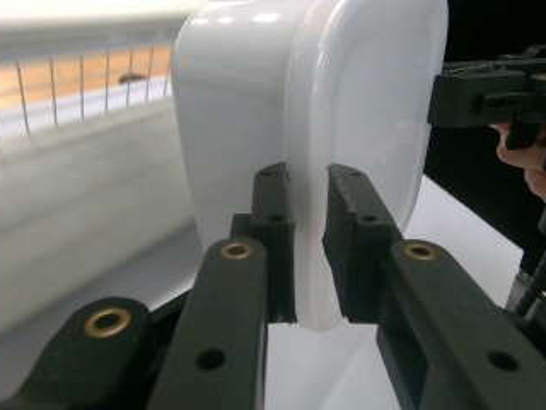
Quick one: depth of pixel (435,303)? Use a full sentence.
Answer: Pixel (435,303) lies at roughly 5.9 cm from the camera.
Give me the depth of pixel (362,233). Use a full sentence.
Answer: Judging by eye, pixel (362,233) is 8.0 cm from the camera.
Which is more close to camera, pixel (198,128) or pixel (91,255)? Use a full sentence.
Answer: In this photo, of pixel (198,128) and pixel (91,255), the one closer to the camera is pixel (198,128).
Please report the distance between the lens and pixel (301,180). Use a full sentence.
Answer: In camera coordinates, pixel (301,180) has a depth of 12.0 cm.
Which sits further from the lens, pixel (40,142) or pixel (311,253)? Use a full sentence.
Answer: Between pixel (311,253) and pixel (40,142), the one lying at greater depth is pixel (40,142).
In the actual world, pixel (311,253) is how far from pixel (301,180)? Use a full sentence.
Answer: Pixel (301,180) lies at a distance from pixel (311,253) of about 2.9 cm.
